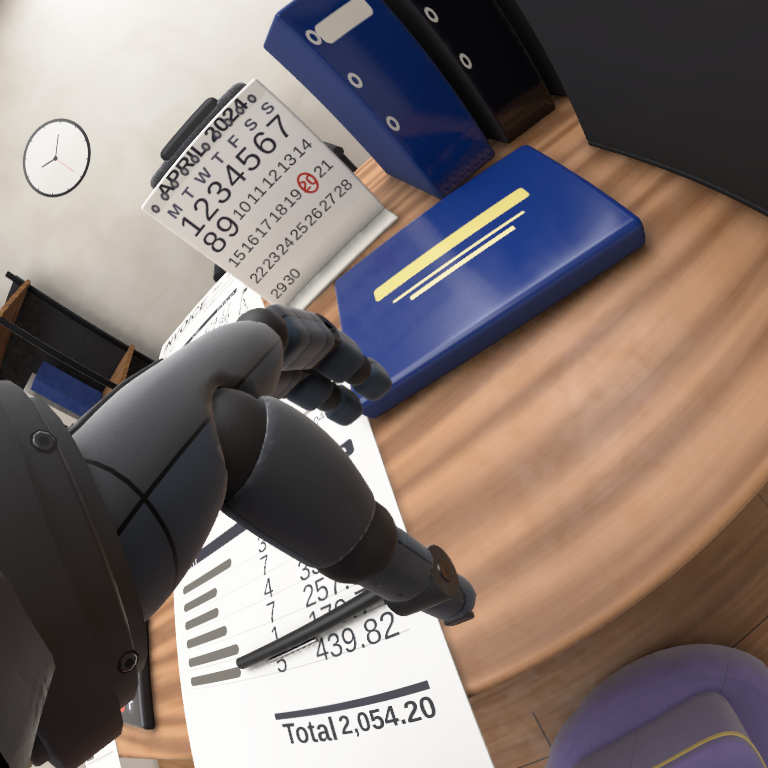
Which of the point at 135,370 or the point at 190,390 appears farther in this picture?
the point at 135,370

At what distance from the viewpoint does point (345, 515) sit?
7.8 cm

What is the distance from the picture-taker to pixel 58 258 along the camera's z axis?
157.0 centimetres

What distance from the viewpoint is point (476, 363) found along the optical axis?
366mm

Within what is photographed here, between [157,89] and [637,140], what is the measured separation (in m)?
2.05

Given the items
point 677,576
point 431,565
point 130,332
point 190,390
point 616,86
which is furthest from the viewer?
point 130,332

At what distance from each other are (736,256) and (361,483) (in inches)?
14.50

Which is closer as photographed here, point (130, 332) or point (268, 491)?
point (268, 491)

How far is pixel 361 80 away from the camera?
1.259ft

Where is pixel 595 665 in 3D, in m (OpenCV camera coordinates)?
(0.503, 0.670, 0.660)

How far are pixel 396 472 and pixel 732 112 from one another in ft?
1.49

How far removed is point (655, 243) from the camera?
28.9 centimetres

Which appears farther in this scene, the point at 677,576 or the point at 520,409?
the point at 677,576

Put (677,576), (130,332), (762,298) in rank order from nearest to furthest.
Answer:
(762,298)
(677,576)
(130,332)

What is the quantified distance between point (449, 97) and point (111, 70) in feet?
6.32

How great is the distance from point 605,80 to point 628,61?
0.05m

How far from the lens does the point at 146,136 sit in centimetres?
141.5

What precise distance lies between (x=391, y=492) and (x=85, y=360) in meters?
2.35

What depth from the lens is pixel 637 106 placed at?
0.26 meters

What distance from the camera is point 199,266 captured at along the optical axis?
77.56 inches

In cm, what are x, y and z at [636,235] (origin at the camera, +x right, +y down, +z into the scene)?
(22.6, -13.3, 28.1)

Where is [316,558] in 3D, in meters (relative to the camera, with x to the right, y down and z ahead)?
(-0.015, 0.038, 0.078)

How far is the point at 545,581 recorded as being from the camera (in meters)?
0.24
